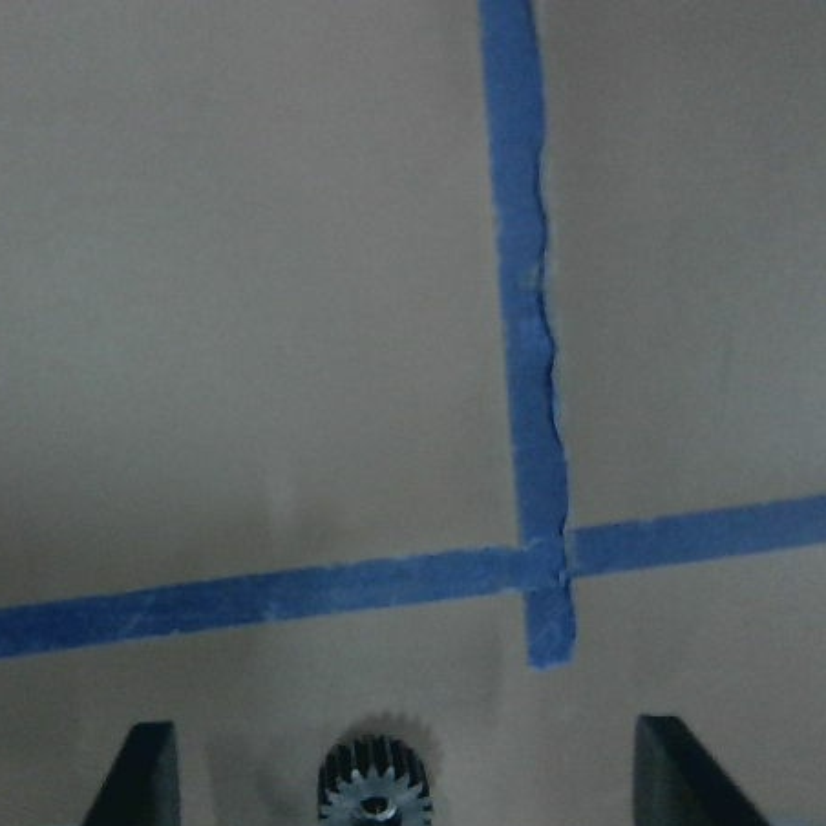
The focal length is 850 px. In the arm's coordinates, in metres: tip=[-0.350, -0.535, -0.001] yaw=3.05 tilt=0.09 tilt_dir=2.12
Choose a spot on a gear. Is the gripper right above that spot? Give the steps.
Gear: at (373, 781)
Where the gripper would land: (397, 727)
Offset right in the image ≈ -0.005 m
Offset up in the image ≈ -0.008 m
Image right, in the arm's axes = (cos(yaw), sin(yaw)) = (cos(3.05), sin(3.05)) = (-0.996, 0.091)
Image up, in the arm's axes = (-sin(yaw), cos(yaw)) = (-0.091, -0.996)
Move = offset right × image right + offset up × image up = -0.005 × (-0.996, 0.091) + (-0.008) × (-0.091, -0.996) = (0.006, 0.008) m
Goal = tip + move = (-0.350, -0.535) + (0.006, 0.008) = (-0.344, -0.527) m
Length of the move = √(0.006² + 0.008²) = 0.010 m
Lined up (within 0.02 m)? 0.010 < 0.02, so yes
